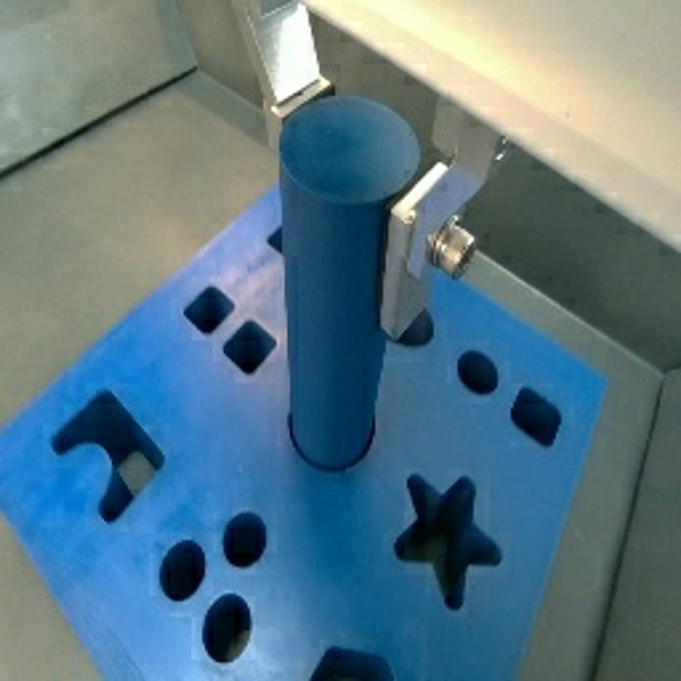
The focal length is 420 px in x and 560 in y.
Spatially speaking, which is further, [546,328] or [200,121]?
[200,121]

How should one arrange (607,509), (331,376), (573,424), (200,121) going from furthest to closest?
(200,121) → (607,509) → (573,424) → (331,376)

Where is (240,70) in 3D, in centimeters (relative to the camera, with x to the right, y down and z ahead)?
(-9.9, -21.7, 44.3)

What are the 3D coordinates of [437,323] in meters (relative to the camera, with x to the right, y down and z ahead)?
(0.061, -0.007, 0.241)

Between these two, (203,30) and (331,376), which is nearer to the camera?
(331,376)

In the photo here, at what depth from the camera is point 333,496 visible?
18.8 cm

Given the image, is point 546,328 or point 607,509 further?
point 546,328

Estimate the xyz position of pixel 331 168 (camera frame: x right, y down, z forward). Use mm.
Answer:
(0, -35, 113)

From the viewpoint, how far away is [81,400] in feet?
0.679

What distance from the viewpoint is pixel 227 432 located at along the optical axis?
0.661 feet

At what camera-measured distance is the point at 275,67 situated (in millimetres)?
128

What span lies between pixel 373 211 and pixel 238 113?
14.96 inches

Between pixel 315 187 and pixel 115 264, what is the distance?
0.272m

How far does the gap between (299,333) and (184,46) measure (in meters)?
0.442

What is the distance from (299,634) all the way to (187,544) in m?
0.056

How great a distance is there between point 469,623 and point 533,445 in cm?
7.6

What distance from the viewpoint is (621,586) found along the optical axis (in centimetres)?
21.4

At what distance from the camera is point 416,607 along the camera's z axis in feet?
0.547

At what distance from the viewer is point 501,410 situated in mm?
214

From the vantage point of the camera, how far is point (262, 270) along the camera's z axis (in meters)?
0.256

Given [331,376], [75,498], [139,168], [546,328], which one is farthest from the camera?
[139,168]

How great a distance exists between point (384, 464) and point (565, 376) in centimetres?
11.2

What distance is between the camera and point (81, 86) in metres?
0.409
